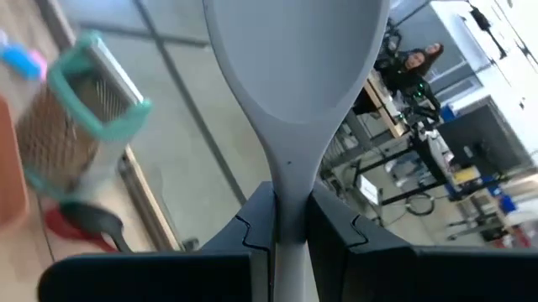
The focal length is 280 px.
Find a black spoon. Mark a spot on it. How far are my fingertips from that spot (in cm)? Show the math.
Where the fingertips would meet: at (295, 196), depth ≈ 10.9 cm
Black spoon: at (87, 216), depth ≈ 39.7 cm
Ahead = object depth - fingertip depth = 39.7 - 10.9 = 28.8 cm
Right of the fingertips ≈ -27.5 cm
Down from the fingertips ≈ 8.0 cm
Total distance = sqrt(ahead^2 + right^2 + down^2) = sqrt(28.8^2 + (-27.5)^2 + 8.0^2) = 40.6 cm
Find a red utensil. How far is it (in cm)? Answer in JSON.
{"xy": [59, 225], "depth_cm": 41.6}
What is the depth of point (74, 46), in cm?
32.0
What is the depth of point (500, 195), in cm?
328.0
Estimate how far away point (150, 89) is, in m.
1.812
